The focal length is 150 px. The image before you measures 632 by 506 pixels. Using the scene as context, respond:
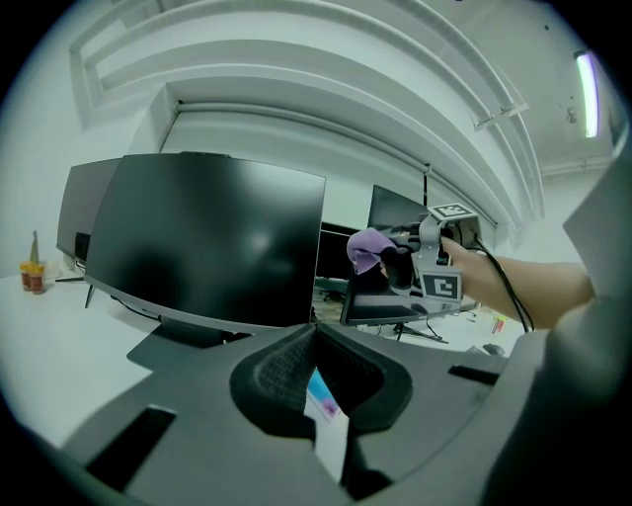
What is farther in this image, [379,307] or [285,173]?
[379,307]

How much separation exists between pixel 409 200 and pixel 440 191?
3.651ft

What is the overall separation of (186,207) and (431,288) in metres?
0.428

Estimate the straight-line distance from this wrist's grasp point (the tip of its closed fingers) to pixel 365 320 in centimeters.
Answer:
35.7

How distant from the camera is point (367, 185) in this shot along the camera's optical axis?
0.866 meters

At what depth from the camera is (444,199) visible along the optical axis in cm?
106.0

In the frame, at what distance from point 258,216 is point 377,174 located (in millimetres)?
912

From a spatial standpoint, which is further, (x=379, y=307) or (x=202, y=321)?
(x=379, y=307)

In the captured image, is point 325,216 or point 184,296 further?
point 325,216

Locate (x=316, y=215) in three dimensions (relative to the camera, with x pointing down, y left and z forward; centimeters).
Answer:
(-7.2, 0.0, 30.4)

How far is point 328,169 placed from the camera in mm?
802

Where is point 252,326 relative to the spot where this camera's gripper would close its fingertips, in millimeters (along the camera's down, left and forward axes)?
(87, 127, 136)

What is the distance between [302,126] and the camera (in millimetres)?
752

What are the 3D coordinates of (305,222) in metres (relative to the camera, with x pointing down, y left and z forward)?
(-0.056, 0.022, 0.296)

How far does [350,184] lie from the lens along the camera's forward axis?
2.745 ft

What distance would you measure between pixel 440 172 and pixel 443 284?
4.690 ft

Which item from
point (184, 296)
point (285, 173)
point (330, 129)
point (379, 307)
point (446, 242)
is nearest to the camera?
point (446, 242)

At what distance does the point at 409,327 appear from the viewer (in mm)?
565

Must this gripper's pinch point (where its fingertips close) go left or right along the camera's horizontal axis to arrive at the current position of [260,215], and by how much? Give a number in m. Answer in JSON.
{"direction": "left", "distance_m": 0.115}

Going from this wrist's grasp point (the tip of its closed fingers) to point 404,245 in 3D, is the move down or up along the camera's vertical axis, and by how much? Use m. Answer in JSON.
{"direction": "up", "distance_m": 0.062}

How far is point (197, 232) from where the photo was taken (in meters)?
0.235

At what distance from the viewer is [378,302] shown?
407 millimetres

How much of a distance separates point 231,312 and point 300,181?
0.296 m

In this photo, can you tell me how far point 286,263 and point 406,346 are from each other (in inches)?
9.40

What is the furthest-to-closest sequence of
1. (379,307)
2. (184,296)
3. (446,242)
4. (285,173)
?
(379,307) → (285,173) → (184,296) → (446,242)

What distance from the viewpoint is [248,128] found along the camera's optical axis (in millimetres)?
677

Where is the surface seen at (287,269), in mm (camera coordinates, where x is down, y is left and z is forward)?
(35, 54, 277)
